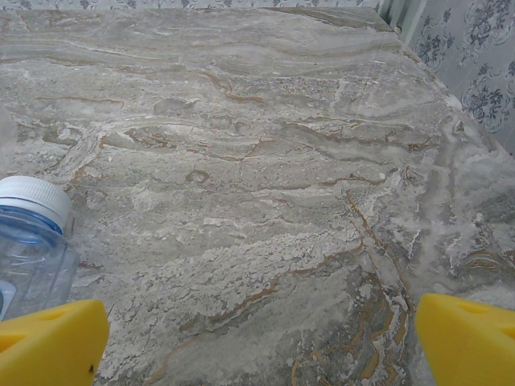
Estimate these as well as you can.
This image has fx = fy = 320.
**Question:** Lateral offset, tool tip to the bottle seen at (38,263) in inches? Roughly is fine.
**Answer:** Left 5 inches

